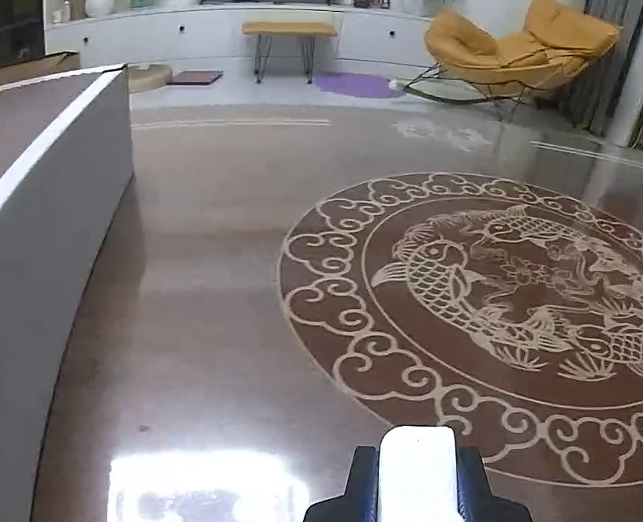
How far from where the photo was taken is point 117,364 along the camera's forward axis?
223 mm

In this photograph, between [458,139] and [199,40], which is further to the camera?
[199,40]

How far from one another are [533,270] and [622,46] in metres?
2.593

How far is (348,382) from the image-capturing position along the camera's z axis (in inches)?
8.62

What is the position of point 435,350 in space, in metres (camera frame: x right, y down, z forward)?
(0.058, 0.045, 0.239)

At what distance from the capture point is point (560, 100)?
2.510 metres

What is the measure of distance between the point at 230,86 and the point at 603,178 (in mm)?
2233

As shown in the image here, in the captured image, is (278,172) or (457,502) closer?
(457,502)

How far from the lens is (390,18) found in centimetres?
253.0

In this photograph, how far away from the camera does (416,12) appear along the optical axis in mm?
2632

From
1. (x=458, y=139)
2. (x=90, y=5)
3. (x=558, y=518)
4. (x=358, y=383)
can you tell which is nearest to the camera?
(x=558, y=518)

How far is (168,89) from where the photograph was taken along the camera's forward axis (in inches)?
93.12

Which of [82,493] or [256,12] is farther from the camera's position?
[256,12]

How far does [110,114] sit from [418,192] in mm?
246

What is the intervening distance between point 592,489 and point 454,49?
2081 millimetres

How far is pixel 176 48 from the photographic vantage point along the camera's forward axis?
2.550m

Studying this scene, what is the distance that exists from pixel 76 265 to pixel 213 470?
154 millimetres

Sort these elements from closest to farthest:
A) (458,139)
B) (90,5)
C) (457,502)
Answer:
1. (457,502)
2. (458,139)
3. (90,5)

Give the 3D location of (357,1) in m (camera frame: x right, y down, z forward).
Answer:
(0.142, -1.551, 2.610)

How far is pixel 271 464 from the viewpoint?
0.183 meters

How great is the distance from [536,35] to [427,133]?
214.8cm

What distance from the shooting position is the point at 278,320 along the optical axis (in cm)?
25.3

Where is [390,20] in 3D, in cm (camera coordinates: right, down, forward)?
(32.9, -139.4, 253.8)
